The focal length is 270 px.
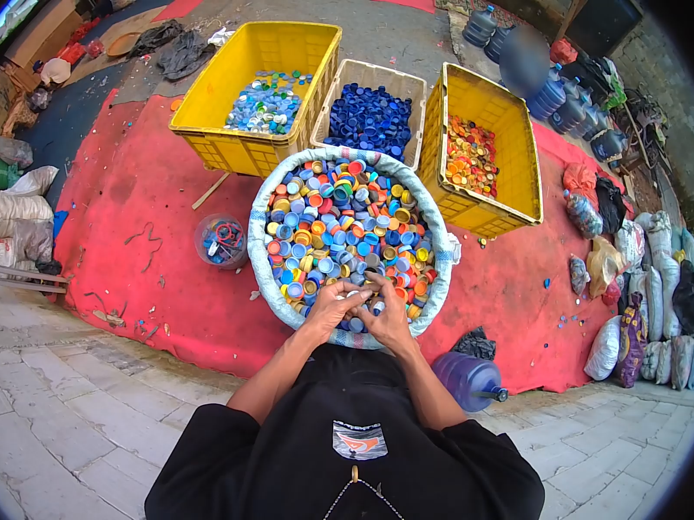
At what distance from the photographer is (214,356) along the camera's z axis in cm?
123.7

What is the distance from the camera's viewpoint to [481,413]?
104.3 centimetres

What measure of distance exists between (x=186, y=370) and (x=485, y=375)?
1.40 metres

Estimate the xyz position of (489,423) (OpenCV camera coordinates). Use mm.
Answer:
(661, 732, 910)

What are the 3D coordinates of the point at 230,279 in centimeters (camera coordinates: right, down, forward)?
(-61.4, 10.2, 131.5)

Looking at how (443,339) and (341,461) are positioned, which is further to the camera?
(443,339)

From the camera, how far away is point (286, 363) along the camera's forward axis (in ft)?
1.32

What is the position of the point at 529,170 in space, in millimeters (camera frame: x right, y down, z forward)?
(719, -347, 817)

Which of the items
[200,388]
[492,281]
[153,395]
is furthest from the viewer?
[492,281]

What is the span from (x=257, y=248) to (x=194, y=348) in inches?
43.14

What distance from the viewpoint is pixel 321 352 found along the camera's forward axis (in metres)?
0.55

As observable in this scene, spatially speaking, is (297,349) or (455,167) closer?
(297,349)

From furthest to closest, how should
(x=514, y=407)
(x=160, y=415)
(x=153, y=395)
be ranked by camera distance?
(x=514, y=407) > (x=153, y=395) > (x=160, y=415)

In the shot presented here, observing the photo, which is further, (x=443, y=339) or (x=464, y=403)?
(x=443, y=339)

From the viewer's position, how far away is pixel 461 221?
0.97m

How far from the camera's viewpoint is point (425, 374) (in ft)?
1.31

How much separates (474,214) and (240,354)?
4.248 ft

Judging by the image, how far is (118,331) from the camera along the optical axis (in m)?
1.14

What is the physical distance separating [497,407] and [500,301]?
2.119ft

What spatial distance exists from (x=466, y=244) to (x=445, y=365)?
705 millimetres

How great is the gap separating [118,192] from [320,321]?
170.8 centimetres

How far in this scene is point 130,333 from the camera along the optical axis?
3.852 ft

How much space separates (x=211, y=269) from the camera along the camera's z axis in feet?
4.28
